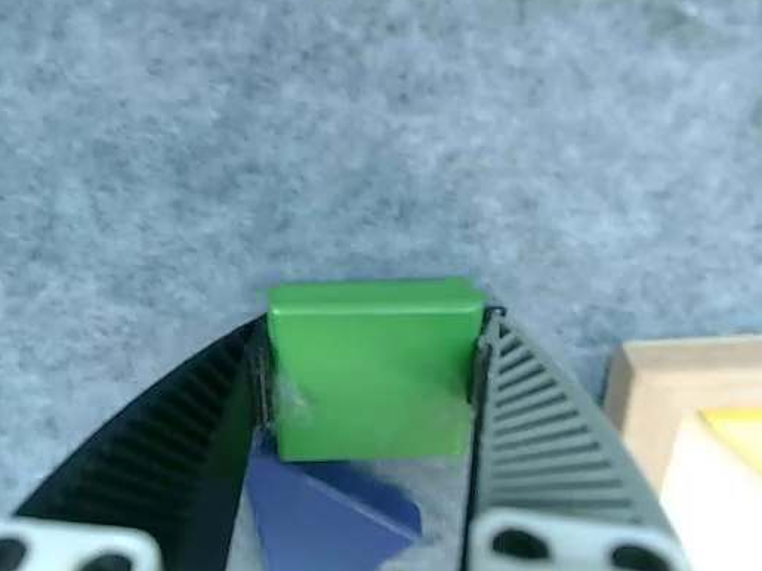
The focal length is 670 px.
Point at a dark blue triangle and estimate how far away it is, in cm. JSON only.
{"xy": [330, 522], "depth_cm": 13.6}
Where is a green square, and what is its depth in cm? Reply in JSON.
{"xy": [370, 355], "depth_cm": 11.3}
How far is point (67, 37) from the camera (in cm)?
9.9
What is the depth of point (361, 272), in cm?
11.6
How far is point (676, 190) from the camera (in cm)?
10.7
